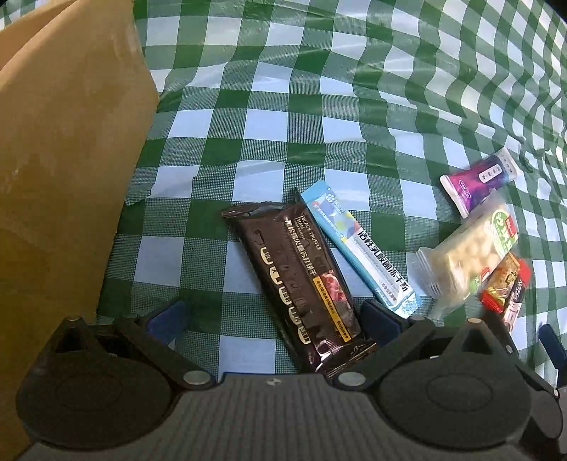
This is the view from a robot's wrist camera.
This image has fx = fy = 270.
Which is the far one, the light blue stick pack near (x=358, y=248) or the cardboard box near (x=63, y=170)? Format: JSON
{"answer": "light blue stick pack"}
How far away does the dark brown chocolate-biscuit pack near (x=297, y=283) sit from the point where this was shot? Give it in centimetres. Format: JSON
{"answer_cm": 14.4}
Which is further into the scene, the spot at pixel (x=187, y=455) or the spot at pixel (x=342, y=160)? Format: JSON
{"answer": "spot at pixel (x=342, y=160)"}
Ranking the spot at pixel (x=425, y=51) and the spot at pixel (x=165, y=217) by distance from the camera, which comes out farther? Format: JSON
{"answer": "spot at pixel (x=425, y=51)"}
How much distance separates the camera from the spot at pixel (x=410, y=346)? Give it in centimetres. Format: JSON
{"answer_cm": 7.2}
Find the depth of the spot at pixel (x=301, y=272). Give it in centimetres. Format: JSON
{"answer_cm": 14.6}
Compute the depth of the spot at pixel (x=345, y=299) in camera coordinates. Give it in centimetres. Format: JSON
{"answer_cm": 14.4}
